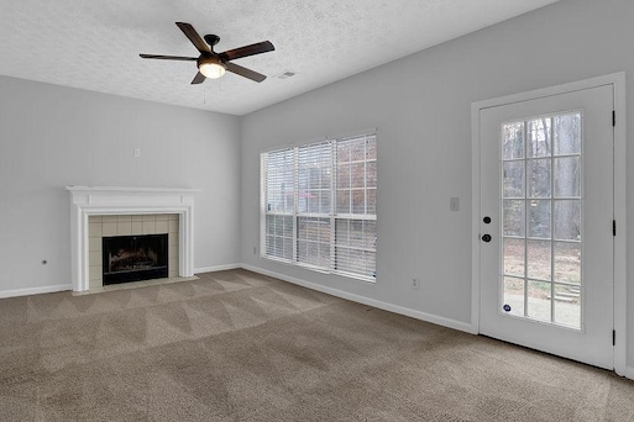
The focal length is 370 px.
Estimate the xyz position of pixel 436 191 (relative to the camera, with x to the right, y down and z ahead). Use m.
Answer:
(1.20, -0.20, 3.86)

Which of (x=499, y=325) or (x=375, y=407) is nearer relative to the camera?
(x=375, y=407)

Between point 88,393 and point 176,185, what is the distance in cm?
399

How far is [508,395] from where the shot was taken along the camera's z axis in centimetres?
252

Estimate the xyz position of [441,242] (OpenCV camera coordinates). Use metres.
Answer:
(1.23, 0.31, 3.82)

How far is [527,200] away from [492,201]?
28cm

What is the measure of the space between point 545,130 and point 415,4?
1.46 m

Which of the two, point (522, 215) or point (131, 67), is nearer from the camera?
point (522, 215)

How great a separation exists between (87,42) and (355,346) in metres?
3.83

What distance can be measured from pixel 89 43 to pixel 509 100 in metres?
3.98

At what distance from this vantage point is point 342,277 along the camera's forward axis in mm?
4831

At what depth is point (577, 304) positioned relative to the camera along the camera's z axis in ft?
9.92

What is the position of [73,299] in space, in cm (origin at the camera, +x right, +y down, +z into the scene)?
(-307, 111, 448)

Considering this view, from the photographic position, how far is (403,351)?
3.18 meters

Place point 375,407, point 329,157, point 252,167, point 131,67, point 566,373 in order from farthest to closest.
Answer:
point 252,167, point 329,157, point 131,67, point 566,373, point 375,407

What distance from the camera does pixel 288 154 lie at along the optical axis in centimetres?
569

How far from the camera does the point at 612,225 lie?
2854mm

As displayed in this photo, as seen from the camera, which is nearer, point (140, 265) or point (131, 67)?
point (131, 67)

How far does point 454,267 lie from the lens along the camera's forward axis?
12.2 feet

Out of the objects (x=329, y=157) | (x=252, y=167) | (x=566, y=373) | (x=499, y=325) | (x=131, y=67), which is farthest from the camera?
(x=252, y=167)

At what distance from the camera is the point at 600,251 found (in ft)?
9.57

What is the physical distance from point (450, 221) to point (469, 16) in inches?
72.3

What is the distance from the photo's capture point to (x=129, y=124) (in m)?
5.34
